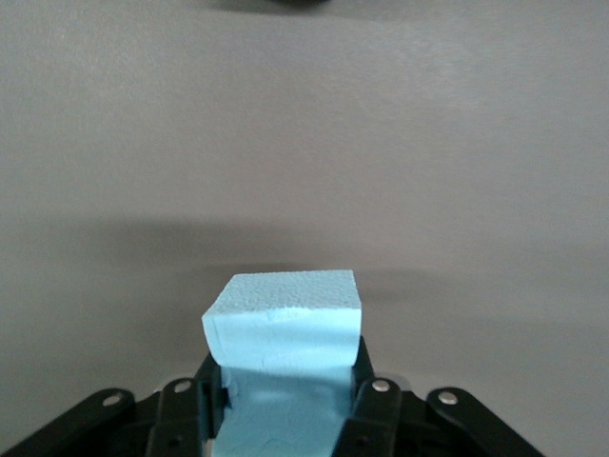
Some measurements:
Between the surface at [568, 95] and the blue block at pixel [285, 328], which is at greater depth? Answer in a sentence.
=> Of the surface at [568, 95] and the blue block at pixel [285, 328], the camera is farther from the surface at [568, 95].
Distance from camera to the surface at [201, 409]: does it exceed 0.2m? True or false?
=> false
